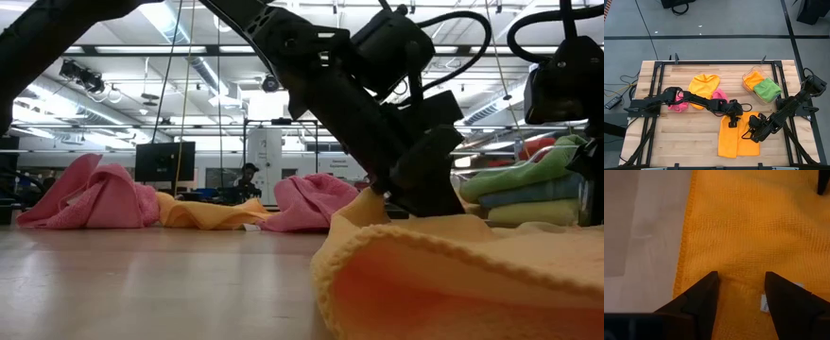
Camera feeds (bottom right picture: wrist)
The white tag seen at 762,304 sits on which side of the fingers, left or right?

right

